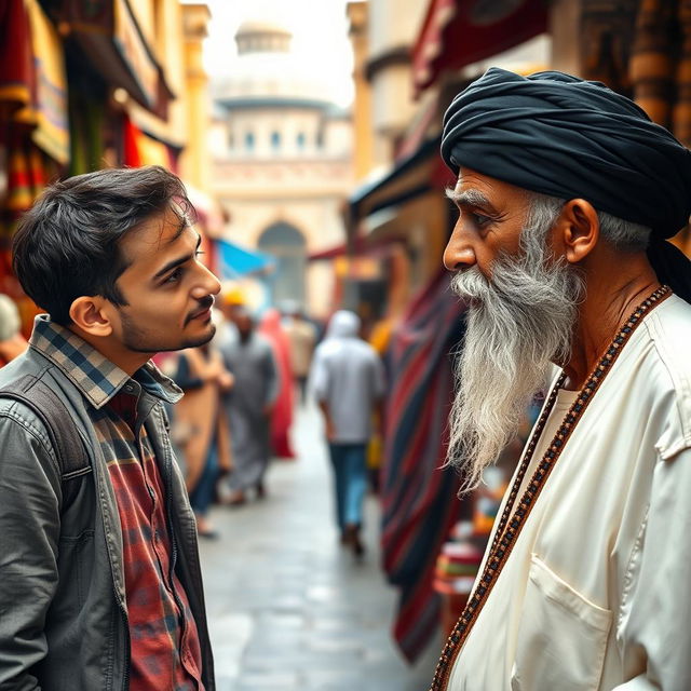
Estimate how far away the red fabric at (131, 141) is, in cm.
631.2
